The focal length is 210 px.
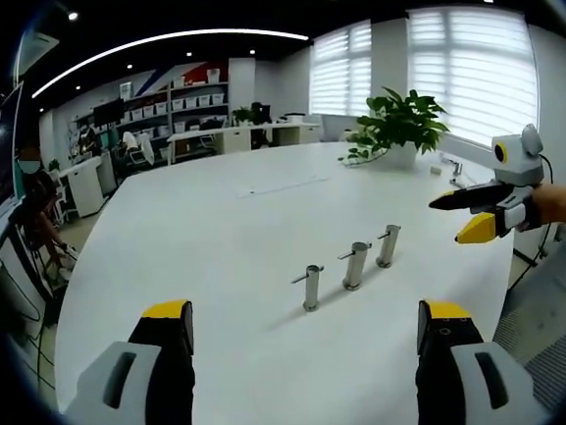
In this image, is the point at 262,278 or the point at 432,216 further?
the point at 432,216

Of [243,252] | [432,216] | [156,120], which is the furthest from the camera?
[156,120]

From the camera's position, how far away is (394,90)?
219.0 cm

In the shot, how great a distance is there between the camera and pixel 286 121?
373.8 cm

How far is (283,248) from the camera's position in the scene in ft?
1.098

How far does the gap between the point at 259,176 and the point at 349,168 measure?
0.347 meters

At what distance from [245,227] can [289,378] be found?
0.943ft

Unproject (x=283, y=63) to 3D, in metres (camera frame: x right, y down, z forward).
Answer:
(-0.093, -4.132, 4.701)

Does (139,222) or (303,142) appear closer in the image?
(139,222)

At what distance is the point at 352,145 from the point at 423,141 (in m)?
0.604

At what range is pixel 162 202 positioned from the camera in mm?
520

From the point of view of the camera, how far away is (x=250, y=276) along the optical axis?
280 mm

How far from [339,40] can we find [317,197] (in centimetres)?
408.7

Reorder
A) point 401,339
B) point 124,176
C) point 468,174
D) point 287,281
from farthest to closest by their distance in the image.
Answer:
1. point 124,176
2. point 468,174
3. point 287,281
4. point 401,339

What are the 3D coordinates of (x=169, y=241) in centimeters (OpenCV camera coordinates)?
(-21.9, 5.6, 35.3)

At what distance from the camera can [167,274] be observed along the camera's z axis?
0.277 metres

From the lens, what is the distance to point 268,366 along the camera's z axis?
162 mm

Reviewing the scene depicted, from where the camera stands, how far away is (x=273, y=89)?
203.51 inches

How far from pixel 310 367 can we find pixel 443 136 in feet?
8.589

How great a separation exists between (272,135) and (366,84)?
2212mm

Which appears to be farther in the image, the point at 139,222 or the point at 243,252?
the point at 139,222

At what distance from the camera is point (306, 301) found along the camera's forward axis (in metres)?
0.222

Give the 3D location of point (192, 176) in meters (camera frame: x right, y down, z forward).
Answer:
(-0.341, -0.135, 0.723)
